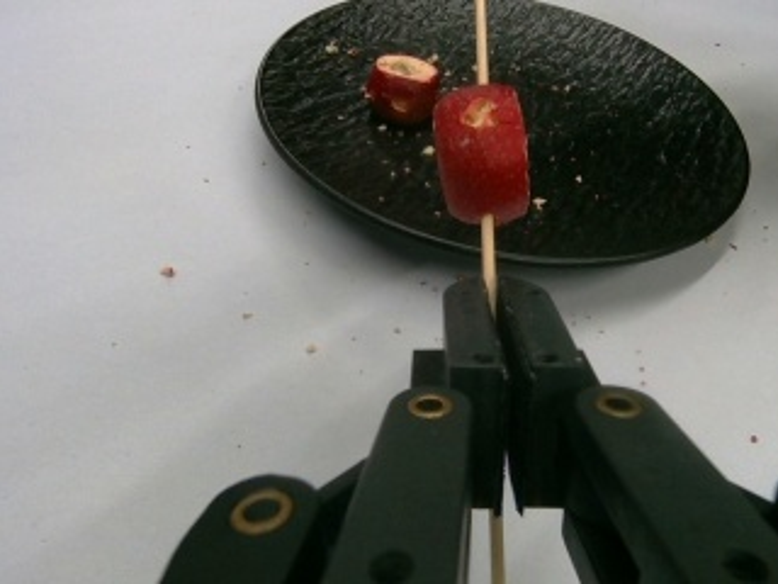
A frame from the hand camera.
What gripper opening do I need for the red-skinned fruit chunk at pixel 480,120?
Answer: 1.8 cm
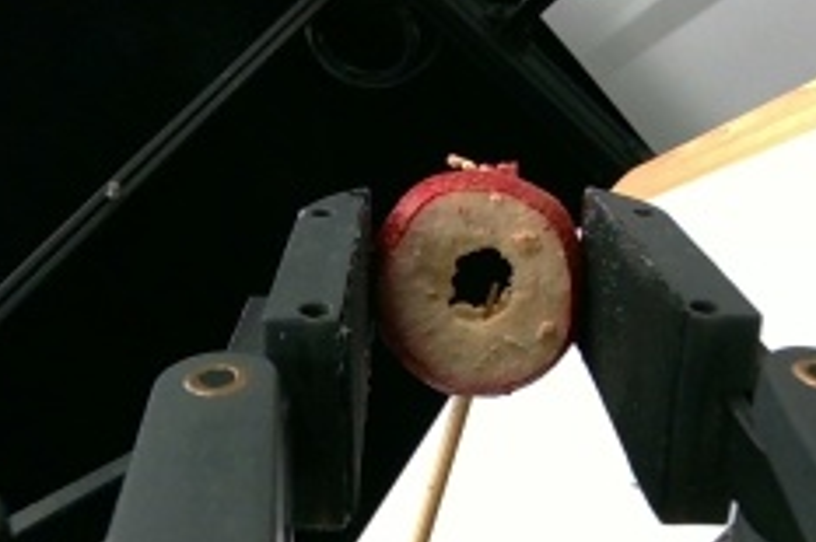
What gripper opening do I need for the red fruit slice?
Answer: 2.4 cm
